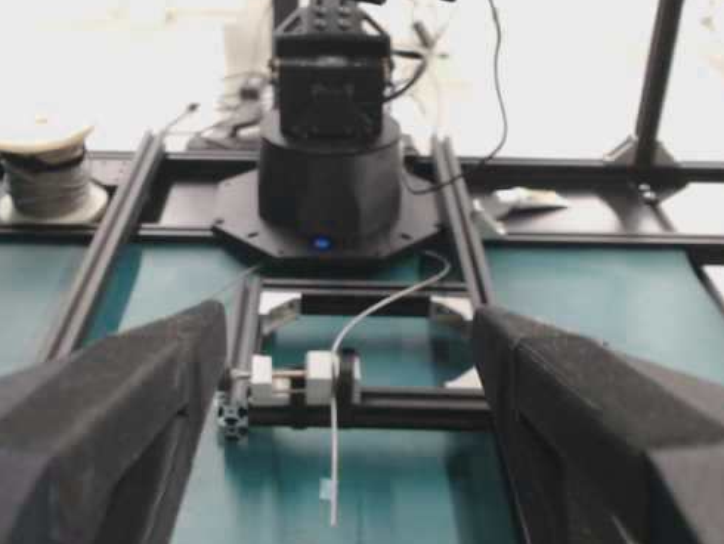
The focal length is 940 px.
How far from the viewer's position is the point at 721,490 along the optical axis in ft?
0.29

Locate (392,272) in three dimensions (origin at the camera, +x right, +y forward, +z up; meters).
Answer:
(0.025, 0.776, -0.001)

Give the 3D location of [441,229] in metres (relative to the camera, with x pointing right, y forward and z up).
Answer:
(0.068, 0.815, 0.036)

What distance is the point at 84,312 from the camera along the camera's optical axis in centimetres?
67.9

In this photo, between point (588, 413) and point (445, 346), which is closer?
point (588, 413)

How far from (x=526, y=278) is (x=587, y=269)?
0.06 m

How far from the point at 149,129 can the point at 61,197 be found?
0.19 meters

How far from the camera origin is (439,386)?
2.120 feet

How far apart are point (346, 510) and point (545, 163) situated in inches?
21.07

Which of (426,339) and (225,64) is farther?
(225,64)

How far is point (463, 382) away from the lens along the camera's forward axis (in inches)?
24.09

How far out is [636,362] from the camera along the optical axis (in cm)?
12.3

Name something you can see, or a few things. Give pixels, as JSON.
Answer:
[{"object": "wire", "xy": [334, 441]}]

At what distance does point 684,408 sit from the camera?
0.343 feet

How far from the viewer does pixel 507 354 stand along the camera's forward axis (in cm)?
14.2

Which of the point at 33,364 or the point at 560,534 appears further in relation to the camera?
the point at 33,364

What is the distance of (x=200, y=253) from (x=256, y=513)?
320mm

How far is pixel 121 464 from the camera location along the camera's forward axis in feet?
0.41
